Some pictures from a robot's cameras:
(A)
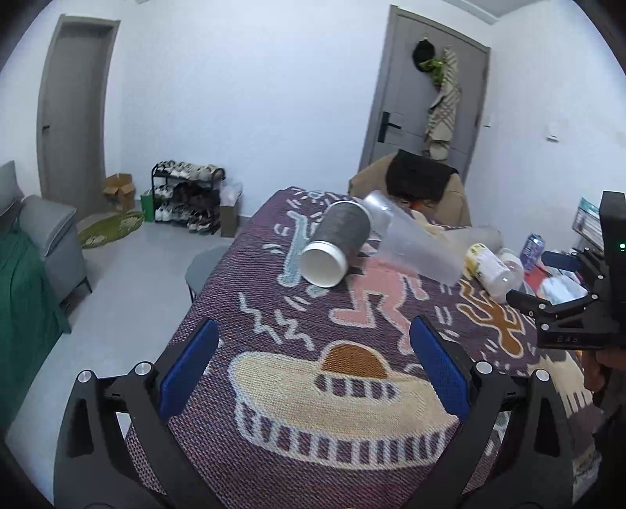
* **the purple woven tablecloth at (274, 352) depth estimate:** 0.7 ft.
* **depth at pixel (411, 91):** 4.5 ft.
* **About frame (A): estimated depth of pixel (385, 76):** 4.4 ft.
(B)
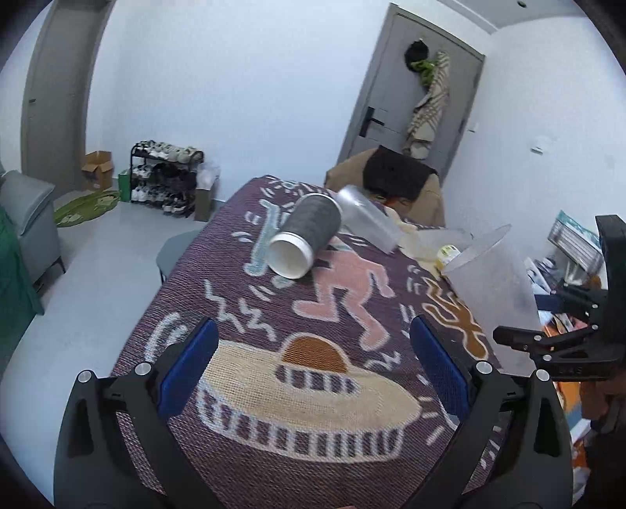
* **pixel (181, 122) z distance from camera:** 4.9 ft.
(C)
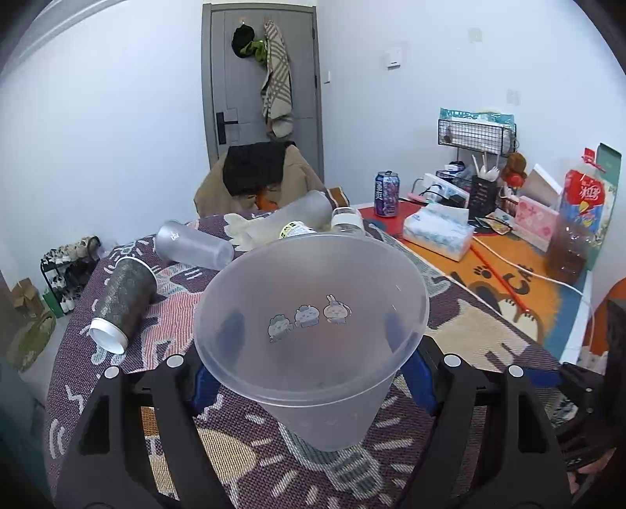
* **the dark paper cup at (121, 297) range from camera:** 0.8 ft.
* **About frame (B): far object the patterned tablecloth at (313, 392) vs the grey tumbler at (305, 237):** The grey tumbler.
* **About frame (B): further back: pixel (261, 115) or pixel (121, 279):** Pixel (261, 115).
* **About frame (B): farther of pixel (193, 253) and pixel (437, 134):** Pixel (437, 134).
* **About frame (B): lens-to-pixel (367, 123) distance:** 5.1 ft.
